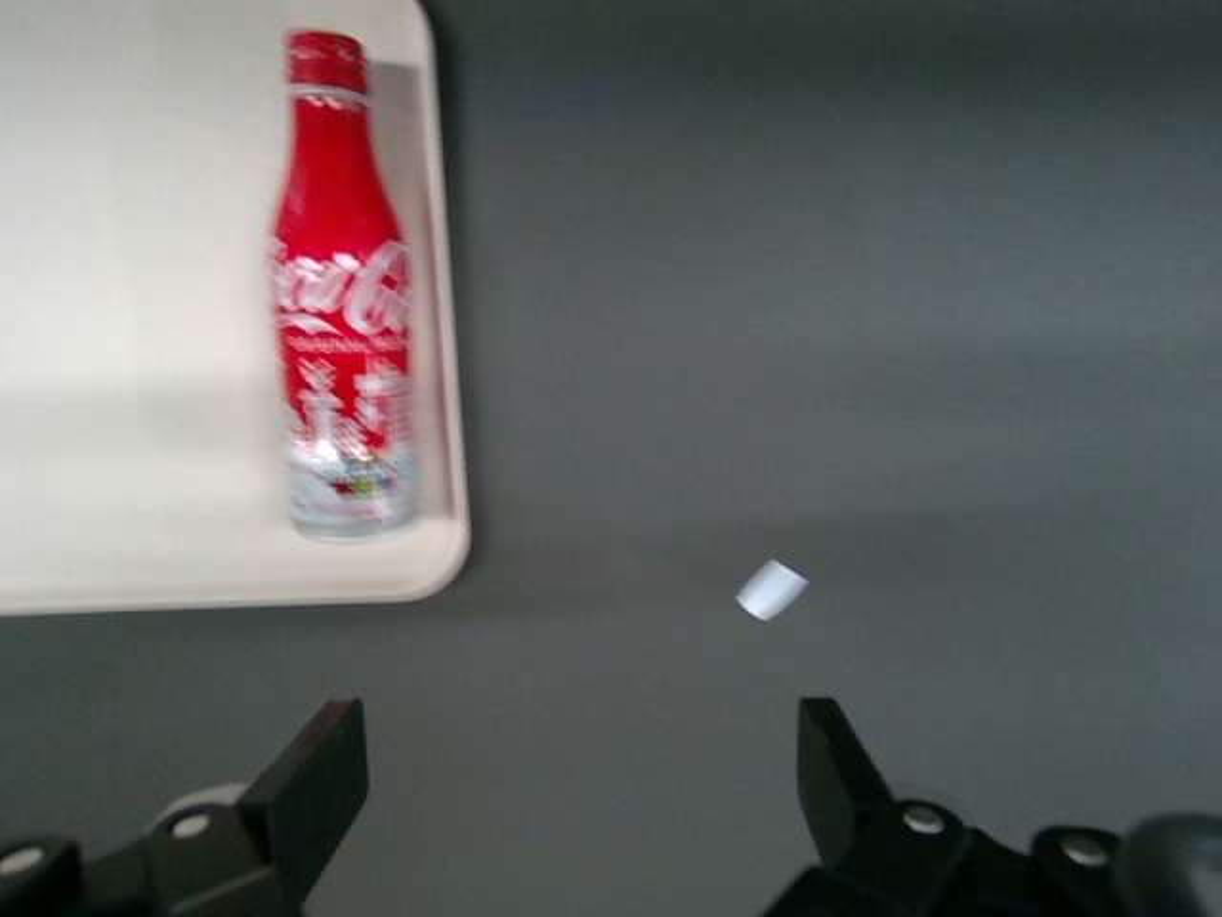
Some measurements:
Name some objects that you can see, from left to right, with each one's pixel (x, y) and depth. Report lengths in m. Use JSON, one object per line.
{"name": "white tray", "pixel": [144, 142], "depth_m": 0.295}
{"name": "red Coca-Cola bottle", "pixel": [340, 264], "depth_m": 0.272}
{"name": "small white block", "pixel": [776, 585], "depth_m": 0.364}

